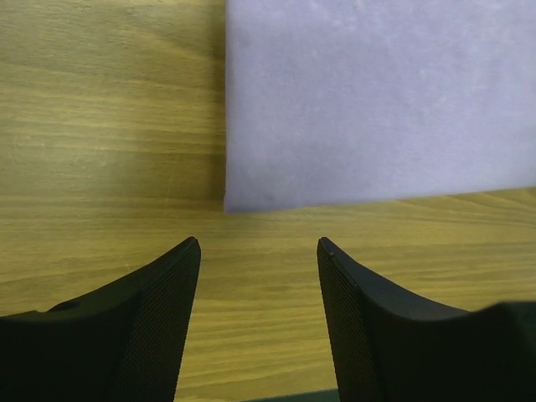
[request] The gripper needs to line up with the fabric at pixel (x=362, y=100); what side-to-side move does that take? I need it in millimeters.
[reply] 52 mm to the right
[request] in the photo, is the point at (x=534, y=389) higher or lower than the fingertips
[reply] lower
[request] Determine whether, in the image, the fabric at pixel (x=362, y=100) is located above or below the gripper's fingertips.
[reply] above
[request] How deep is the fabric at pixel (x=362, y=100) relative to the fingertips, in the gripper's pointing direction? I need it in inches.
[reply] 2.4 in
